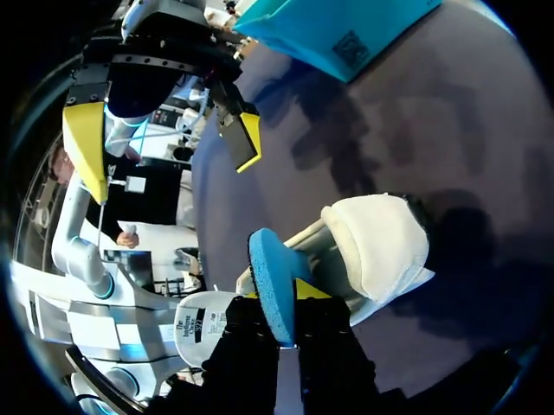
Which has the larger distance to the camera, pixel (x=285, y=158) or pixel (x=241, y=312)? pixel (x=285, y=158)
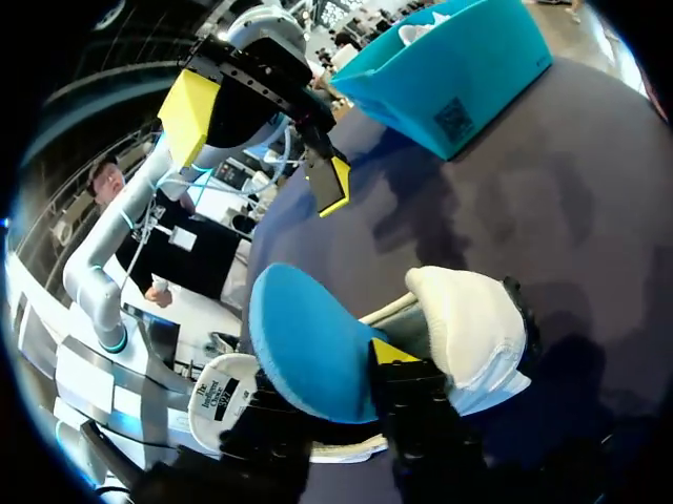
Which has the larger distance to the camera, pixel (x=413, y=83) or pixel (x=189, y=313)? pixel (x=189, y=313)
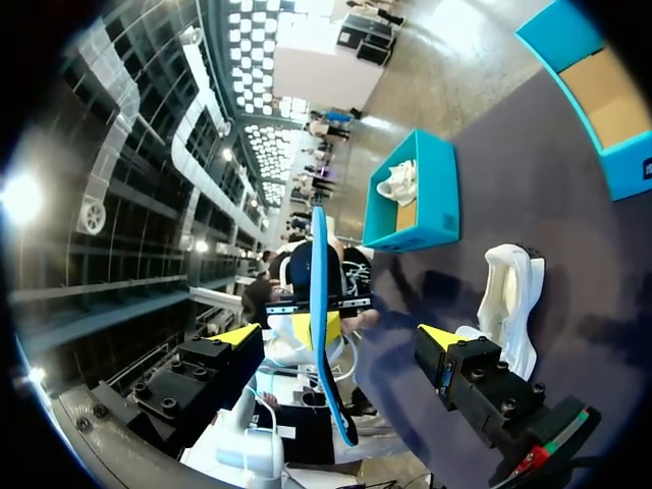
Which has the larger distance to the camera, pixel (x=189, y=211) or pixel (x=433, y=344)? pixel (x=189, y=211)
